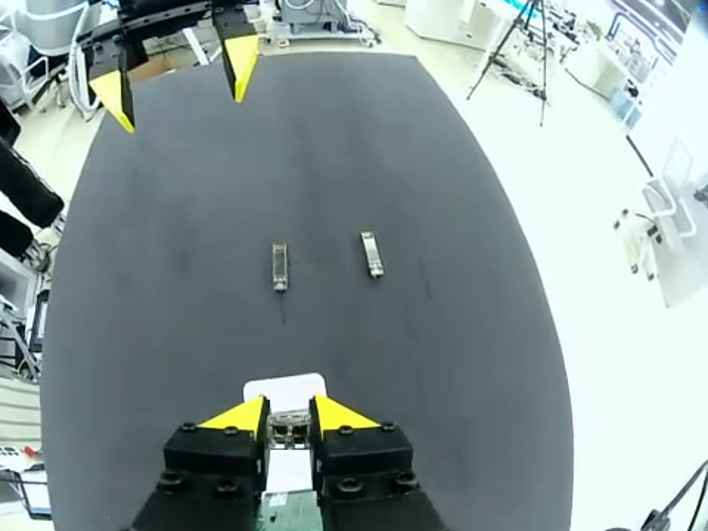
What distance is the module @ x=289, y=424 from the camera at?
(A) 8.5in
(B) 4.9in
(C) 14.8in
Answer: (B)
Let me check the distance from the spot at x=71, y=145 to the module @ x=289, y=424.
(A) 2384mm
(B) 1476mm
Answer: (A)
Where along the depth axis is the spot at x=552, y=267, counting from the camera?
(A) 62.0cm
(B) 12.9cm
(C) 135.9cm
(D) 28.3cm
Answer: (C)
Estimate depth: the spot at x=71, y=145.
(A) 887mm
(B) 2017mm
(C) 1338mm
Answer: (C)
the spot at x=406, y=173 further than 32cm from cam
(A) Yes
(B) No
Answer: (A)
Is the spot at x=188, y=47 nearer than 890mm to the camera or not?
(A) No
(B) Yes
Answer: (A)
